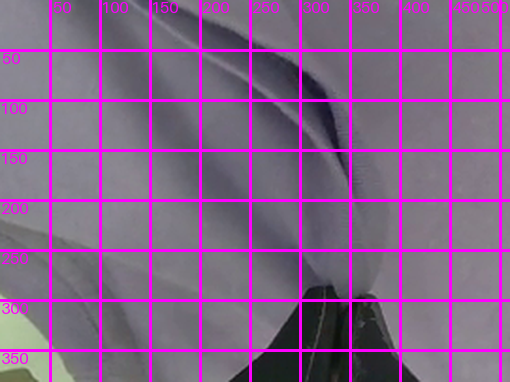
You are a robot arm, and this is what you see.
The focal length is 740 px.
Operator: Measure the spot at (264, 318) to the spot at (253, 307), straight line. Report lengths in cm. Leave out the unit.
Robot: 0.5
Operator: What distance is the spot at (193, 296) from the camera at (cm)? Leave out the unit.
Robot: 21.6
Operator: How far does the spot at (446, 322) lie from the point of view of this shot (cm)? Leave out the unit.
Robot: 21.6
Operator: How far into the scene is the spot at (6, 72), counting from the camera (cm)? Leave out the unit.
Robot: 19.5
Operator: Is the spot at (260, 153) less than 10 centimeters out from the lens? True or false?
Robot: False
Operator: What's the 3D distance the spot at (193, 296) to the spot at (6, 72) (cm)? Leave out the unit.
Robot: 7.7
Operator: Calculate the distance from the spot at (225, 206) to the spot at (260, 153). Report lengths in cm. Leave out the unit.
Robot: 1.7
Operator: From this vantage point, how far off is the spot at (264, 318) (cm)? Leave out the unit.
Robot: 20.9
